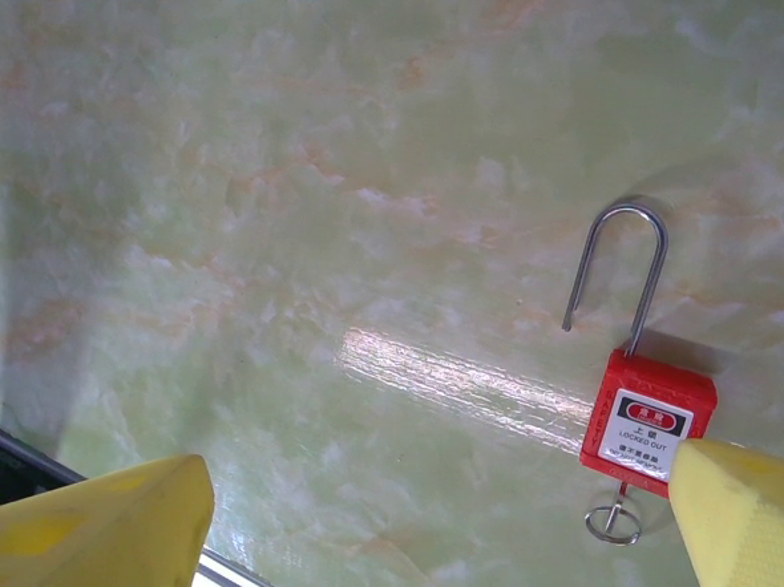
Project the fingertip-to-red padlock at x=649, y=420 vector onto the approach axis: how long is it?
1. 0.057 m
2. 0.082 m
2. 0.082 m
Moving forward 0.18 m along where it's aimed, does the hand stay short of the ringed key at x=614, y=522?
1. No
2. Yes
1. No
Is the red padlock at x=649, y=420 to the gripper's left or to its right?
1. right
2. left
1. right
